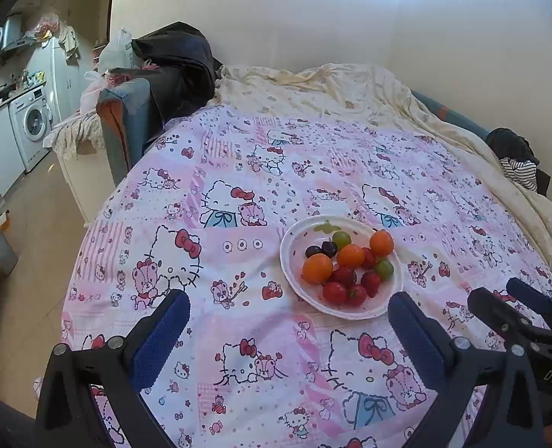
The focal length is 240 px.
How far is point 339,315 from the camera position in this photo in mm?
264

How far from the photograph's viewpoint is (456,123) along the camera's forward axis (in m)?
0.88

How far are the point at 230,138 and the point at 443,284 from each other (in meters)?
0.60

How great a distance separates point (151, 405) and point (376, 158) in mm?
728

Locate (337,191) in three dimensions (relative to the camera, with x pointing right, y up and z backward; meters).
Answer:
(0.129, 0.069, -0.483)

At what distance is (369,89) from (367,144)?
0.88 m

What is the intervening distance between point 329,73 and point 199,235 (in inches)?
54.08

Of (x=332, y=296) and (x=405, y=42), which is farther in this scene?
(x=405, y=42)

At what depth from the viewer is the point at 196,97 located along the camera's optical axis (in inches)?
38.26

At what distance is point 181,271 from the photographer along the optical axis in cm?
29.4

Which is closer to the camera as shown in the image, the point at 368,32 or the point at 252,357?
the point at 252,357

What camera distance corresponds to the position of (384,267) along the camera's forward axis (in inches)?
12.81

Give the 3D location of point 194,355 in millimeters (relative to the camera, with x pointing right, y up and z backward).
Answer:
(-89, -139, -211)

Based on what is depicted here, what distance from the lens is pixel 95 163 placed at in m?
0.61

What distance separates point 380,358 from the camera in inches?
9.31

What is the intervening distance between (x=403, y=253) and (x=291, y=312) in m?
0.23

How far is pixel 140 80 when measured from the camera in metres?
0.44

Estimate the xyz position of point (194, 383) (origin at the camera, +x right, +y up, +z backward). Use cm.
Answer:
(-8.6, -16.3, -19.1)

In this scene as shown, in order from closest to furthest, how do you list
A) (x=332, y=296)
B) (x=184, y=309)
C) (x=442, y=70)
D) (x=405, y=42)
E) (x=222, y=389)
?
(x=184, y=309) < (x=222, y=389) < (x=332, y=296) < (x=442, y=70) < (x=405, y=42)

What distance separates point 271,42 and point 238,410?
5.743 feet

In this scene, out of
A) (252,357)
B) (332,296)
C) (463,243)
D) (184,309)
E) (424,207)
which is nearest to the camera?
(184,309)

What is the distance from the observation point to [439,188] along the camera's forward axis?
0.56 meters

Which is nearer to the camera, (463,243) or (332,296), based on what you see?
(332,296)
